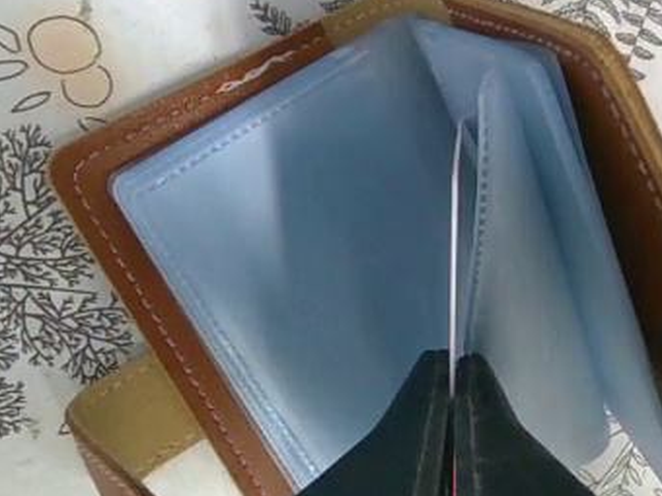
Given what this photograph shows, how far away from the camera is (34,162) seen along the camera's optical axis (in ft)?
0.50

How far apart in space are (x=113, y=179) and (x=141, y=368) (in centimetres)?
3.6

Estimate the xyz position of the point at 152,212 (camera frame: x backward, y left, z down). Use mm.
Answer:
(-149, 29, -6)

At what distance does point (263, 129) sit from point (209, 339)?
3.9cm

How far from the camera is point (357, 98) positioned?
0.16 metres

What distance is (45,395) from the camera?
15.9cm

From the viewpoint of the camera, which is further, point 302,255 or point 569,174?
point 302,255

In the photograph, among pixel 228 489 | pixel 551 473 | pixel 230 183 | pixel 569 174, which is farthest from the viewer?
pixel 228 489

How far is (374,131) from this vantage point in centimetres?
15.8

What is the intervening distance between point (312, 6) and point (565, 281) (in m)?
0.07

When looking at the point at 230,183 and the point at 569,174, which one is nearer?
the point at 569,174

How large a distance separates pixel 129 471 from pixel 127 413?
1.1 cm

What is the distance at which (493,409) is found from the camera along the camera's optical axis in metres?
0.11

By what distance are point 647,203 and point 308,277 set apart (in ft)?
0.21

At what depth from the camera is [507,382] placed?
0.14m

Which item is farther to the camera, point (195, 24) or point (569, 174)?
point (195, 24)

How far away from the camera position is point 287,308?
6.23 inches

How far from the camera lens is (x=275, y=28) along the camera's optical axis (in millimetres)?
165

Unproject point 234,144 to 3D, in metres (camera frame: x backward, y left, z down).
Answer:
(-0.152, 0.016, -0.018)

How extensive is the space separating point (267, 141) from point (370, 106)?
2.0 cm

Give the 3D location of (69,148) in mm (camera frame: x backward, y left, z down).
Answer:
(-151, 43, -17)

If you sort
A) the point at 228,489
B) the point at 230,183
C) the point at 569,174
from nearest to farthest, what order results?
the point at 569,174 < the point at 230,183 < the point at 228,489

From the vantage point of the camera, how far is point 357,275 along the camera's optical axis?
160 mm
